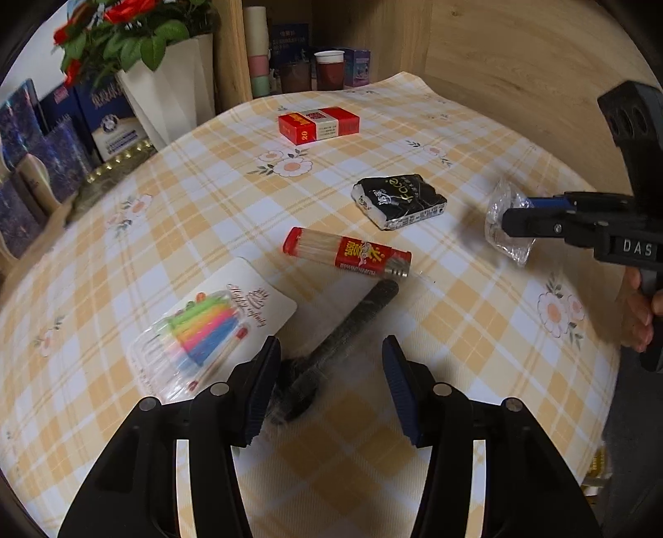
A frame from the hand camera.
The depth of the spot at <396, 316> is 14.4 cm.
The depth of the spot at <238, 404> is 6.6 cm.
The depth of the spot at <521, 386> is 11.4 cm.
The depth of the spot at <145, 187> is 23.2 cm.
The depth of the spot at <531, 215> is 11.5 cm.
